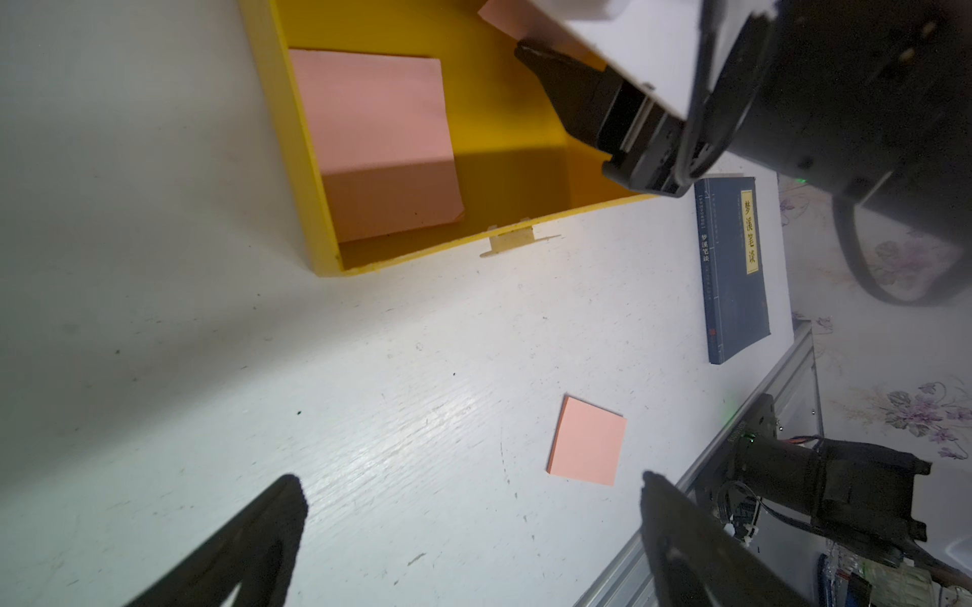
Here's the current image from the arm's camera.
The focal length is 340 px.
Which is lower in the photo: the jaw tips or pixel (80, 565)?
Pixel (80, 565) is lower in the photo.
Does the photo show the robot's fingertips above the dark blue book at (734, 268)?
No.
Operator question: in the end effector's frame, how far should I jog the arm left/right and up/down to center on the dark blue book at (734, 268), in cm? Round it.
It's 29 cm to the right and 6 cm down in the gripper's frame.
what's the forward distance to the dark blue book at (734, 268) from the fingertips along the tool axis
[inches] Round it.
12 in from the fingertips.
